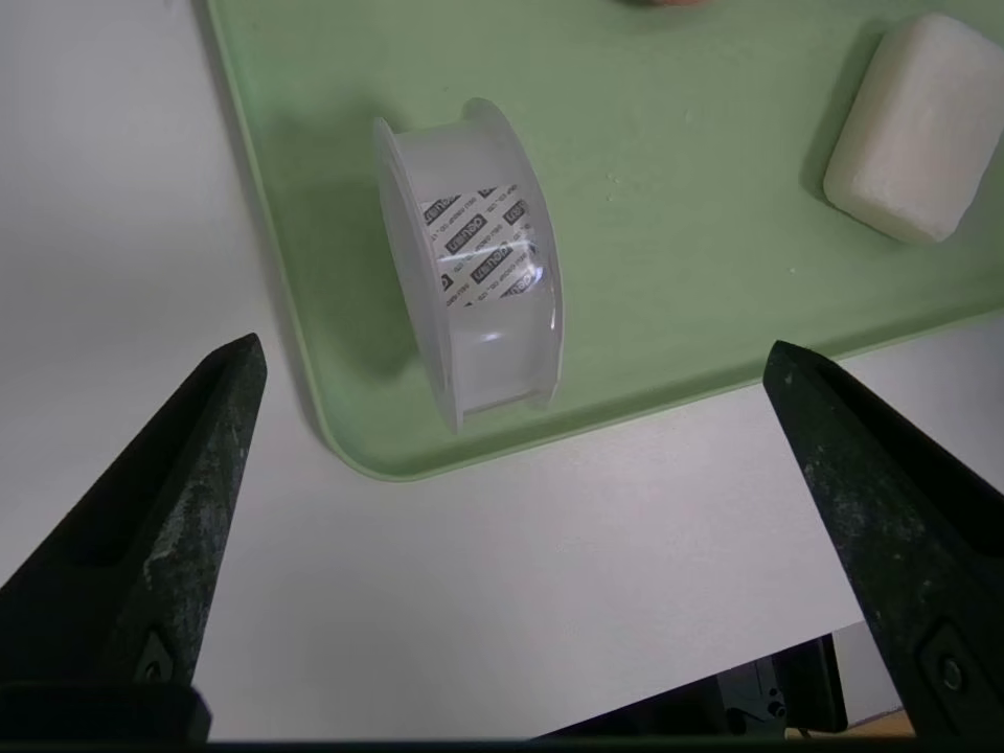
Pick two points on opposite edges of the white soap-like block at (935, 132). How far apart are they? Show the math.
Real span ≈ 6.5 cm
Edges: (856, 98), (991, 157)
Apparent span = √((991 - 856)² + (157 - 98)²) = 147 px
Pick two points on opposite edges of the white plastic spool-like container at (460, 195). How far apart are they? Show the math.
Real span ≈ 8.2 cm
Edges: (442, 126), (515, 400)
Apparent span = √((515 - 442)² + (400 - 126)²) = 284 px
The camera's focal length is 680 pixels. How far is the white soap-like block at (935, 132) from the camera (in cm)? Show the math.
Depth = focal length × real span / apparent span = 680 × 6.5 / 147 = 30.1 cm
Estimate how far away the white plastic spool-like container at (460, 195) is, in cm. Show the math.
Depth = focal length × real span / apparent span = 680 × 8.2 / 284 = 19.6 cm
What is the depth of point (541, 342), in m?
0.195
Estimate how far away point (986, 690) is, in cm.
7.2
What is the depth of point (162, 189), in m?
0.259
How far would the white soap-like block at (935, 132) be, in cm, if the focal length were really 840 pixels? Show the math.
Depth = focal length × real span / apparent span = 840 × 6.5 / 147 = 37.1 cm
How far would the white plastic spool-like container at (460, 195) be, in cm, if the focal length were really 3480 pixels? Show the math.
Depth = focal length × real span / apparent span = 3480 × 8.2 / 284 = 100.5 cm
